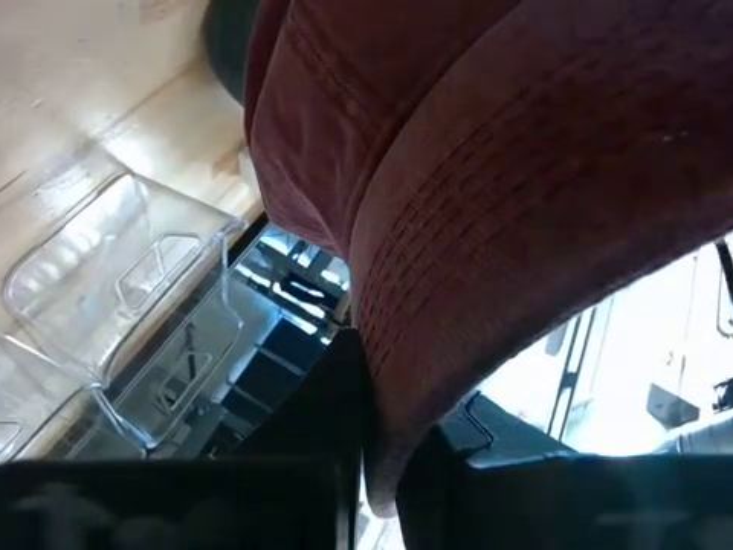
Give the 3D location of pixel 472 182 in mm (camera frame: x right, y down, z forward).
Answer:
(16, -14, 77)

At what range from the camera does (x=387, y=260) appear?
0.089 m

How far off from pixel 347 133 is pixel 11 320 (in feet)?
1.232

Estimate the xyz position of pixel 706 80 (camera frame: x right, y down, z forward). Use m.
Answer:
(0.042, -0.024, 0.064)

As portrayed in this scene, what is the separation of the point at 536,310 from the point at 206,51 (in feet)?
1.365

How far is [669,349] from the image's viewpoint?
323.7 centimetres

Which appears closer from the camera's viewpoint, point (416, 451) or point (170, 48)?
point (416, 451)

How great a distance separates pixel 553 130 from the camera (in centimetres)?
7.1

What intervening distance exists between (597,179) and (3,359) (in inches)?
17.85

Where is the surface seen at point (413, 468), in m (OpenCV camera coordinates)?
(0.007, 0.030, 0.078)

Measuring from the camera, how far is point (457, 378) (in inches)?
3.01

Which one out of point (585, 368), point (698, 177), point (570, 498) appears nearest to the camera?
point (570, 498)

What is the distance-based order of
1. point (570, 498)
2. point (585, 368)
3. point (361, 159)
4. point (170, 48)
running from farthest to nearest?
point (585, 368)
point (170, 48)
point (361, 159)
point (570, 498)

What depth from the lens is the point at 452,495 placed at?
0.201 ft

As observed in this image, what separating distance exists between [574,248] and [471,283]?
0.015 m

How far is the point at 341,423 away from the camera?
67 millimetres

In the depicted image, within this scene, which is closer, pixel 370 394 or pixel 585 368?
pixel 370 394

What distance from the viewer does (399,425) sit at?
3.29 inches

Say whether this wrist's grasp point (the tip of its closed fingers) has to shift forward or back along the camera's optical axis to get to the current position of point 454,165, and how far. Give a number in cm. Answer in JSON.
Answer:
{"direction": "back", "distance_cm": 3.0}

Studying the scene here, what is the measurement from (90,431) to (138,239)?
268 millimetres

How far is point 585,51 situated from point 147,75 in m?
0.370

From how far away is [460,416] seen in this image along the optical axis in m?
0.071

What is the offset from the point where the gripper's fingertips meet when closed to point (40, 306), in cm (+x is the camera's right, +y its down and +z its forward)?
(-26.9, 0.7, 27.4)

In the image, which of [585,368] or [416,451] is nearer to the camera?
[416,451]

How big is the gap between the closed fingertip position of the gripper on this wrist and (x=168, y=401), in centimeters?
52.4

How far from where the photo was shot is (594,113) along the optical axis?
6.9 cm

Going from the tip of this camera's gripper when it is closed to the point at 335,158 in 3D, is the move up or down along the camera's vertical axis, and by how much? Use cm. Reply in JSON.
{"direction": "up", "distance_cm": 4.5}
